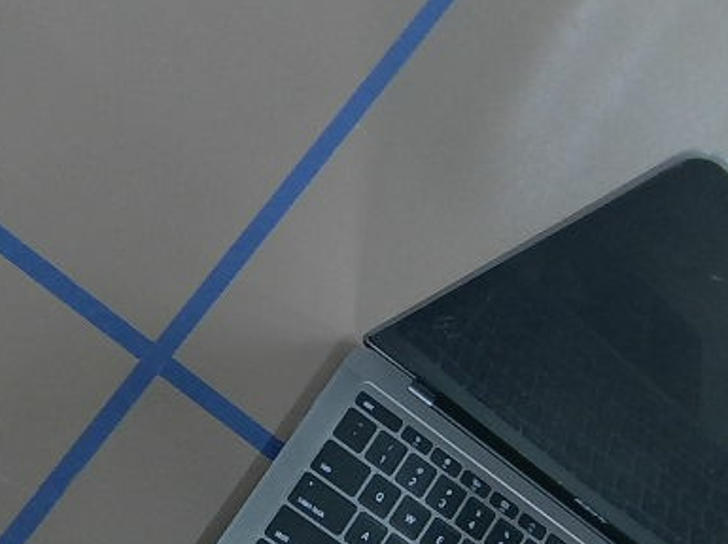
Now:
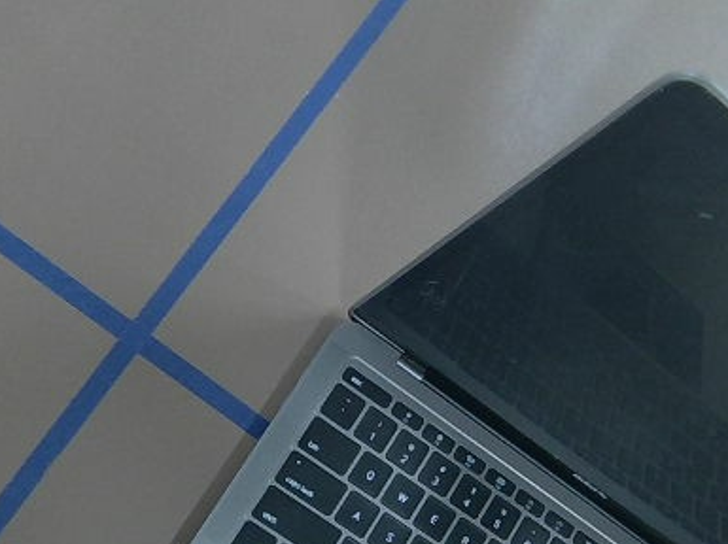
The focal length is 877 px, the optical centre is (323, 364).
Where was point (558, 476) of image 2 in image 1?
[560, 501]
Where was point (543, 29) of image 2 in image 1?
[559, 64]
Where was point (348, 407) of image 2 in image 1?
[360, 430]
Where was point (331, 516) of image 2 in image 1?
[341, 536]
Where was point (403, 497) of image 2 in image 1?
[410, 519]
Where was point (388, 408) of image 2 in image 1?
[398, 433]
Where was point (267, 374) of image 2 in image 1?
[282, 397]
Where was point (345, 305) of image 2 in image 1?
[359, 331]
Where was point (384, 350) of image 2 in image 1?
[397, 376]
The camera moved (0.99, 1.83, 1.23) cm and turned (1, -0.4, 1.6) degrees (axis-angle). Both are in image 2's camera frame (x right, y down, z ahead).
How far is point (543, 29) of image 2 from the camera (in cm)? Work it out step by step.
Match in image 1: (559, 64)
Lens distortion: small
Corrected for the turn = (559, 64) rotated by (-1, 0.4, -1.6) degrees = (556, 74)
Parallax in y = 74 - 29 = 45 px
Pixels from centre = 74 - 364 = -290 px
Depth = (focal length * move down - pixels from centre * move ahead) / parallax = (877 * 1.83 - (-290) * 1.23) / 45 = (1604.91 - (-356.7)) / 45 = 1961.61 / 45 = 43.6 cm
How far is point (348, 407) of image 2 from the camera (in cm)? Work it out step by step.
Match in image 1: (360, 430)
Lens distortion: small
Corrected for the turn = (360, 430) rotated by (-1, 0.4, -1.6) degrees = (368, 444)
Parallax in y = 444 - 407 = 37 px
Pixels from centre = 444 - 364 = 80 px
Depth = (focal length * move down - pixels from centre * move ahead) / parallax = (877 * 1.83 - 80 * 1.23) / 37 = (1604.91 - 98.4) / 37 = 1506.51 / 37 = 40.7 cm
